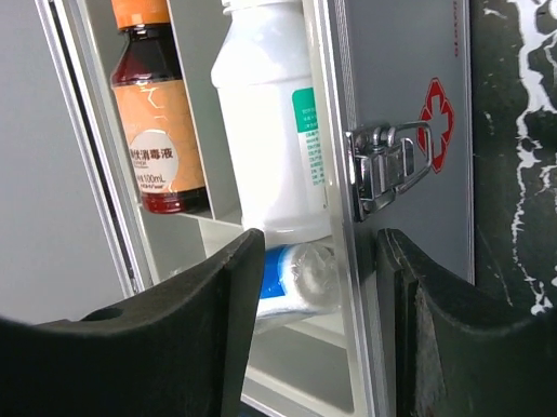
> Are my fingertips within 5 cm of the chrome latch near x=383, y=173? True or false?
True
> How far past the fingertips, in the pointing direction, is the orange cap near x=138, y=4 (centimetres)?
About 10.1 cm
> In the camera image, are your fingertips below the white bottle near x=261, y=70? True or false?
True
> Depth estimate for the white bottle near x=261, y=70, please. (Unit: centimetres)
About 14.3 cm
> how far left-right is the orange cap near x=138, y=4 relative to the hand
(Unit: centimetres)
Left: 8.1 cm
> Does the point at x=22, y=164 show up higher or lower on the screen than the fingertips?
Higher
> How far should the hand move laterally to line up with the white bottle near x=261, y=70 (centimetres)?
Left: 1.9 cm
